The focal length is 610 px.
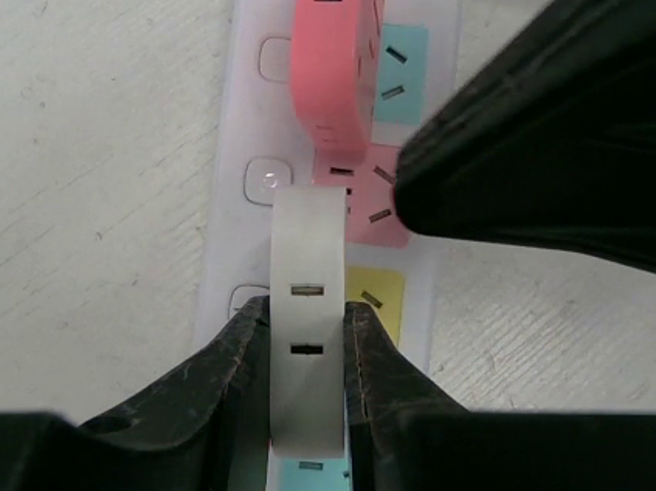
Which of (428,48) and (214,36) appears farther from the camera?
(214,36)

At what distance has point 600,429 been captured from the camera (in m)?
0.03

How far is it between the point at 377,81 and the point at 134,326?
0.12 metres

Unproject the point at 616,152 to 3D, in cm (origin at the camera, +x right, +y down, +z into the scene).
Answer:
(3.8, -1.2, 7.9)

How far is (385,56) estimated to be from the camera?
0.21 metres

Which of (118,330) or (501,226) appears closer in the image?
(501,226)

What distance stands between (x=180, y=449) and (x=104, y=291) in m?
0.20

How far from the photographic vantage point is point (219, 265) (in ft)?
0.75

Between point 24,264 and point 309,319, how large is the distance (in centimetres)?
14.2

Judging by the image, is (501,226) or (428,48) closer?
(501,226)

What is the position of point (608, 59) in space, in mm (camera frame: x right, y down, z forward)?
(31, -21, 67)

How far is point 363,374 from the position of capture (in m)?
0.10

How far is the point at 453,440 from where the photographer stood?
3.3cm

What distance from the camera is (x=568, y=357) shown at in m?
0.23

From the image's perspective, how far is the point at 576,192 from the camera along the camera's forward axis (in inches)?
3.43

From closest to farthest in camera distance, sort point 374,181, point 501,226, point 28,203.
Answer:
1. point 501,226
2. point 374,181
3. point 28,203

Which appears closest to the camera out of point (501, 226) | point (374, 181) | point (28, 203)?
point (501, 226)

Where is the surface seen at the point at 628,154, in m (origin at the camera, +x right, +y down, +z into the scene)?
(0.039, -0.012, 0.078)

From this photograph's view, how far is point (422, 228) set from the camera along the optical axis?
100mm

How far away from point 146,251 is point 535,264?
14.9 cm

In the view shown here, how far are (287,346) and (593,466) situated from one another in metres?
0.08

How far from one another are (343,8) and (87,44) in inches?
4.99

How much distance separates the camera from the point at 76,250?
0.23 meters
